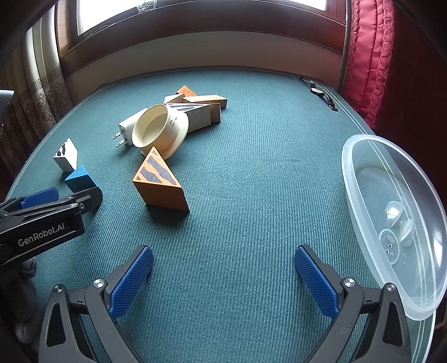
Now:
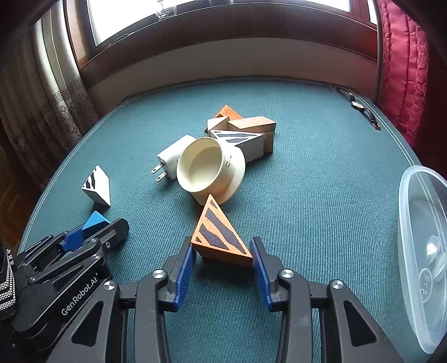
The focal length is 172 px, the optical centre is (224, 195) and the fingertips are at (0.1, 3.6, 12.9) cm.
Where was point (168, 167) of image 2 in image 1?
[127, 133]
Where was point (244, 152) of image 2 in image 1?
[190, 117]
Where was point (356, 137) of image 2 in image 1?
[308, 113]
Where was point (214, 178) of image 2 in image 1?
[158, 134]
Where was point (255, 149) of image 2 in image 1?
[202, 118]
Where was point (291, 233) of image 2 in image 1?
[228, 181]
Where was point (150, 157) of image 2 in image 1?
[114, 131]
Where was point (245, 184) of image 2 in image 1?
[190, 145]
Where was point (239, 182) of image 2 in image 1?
[182, 139]
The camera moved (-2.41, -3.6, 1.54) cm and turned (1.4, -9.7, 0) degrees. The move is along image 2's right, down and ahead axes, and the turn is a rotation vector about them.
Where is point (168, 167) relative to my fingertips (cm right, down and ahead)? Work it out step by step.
Same point in image 1: (127, 133)
Lens distortion: too large to triangulate
Depth by eye ≈ 15.9 cm
Right of the camera ≈ -5.5 cm
Down from the camera ≈ -2.8 cm
From the fingertips = (right, down, depth) - fingertips = (-5.5, -2.8, 15.9) - (0.1, 3.6, 12.9) = (-5.6, -6.4, 3.0) cm
Would closing now pinch that exact spot? no
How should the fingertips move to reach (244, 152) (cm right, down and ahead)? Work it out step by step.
Same point in image 1: (190, 117)
Lens distortion: too large to triangulate
Depth by eye ≈ 16.0 cm
Right of the camera ≈ 1.8 cm
Down from the camera ≈ -4.2 cm
From the fingertips = (right, down, depth) - fingertips = (1.8, -4.2, 16.0) - (0.1, 3.6, 12.9) = (1.7, -7.8, 3.1) cm
Would closing now pinch that exact spot? no
